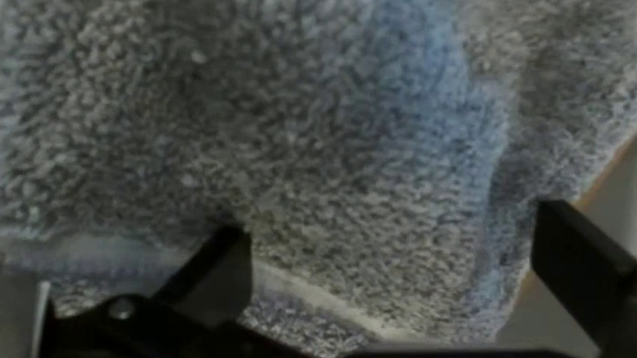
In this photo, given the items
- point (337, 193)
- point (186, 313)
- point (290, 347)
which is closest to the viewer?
point (290, 347)

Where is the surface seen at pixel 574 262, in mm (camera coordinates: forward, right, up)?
(145, 64, -21)

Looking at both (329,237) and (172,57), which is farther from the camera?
(329,237)

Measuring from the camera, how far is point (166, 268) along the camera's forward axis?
146 mm

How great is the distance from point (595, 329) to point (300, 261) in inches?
2.90

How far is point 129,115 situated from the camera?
0.402ft

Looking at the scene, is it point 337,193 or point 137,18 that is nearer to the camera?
point 137,18

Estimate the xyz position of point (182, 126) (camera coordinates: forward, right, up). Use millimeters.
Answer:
(129, -32, 12)

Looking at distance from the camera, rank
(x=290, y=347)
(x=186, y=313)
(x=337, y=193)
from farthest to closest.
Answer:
(x=337, y=193), (x=186, y=313), (x=290, y=347)

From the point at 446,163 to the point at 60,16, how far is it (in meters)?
0.10

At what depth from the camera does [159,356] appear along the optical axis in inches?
3.98

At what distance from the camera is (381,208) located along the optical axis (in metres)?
0.15

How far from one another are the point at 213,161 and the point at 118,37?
37 mm

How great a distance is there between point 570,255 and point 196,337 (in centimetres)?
9.8

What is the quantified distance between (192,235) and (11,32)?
0.07m

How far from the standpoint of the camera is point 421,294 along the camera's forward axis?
167mm

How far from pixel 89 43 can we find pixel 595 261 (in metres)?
0.12

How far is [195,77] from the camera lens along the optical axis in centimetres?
12.2

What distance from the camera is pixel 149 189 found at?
0.14 meters

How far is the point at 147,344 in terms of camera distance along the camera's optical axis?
0.10 meters

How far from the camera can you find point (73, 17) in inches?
4.19

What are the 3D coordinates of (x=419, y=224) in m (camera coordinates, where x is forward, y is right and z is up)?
(0.153, 0.027, -0.012)

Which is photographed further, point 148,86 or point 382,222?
point 382,222
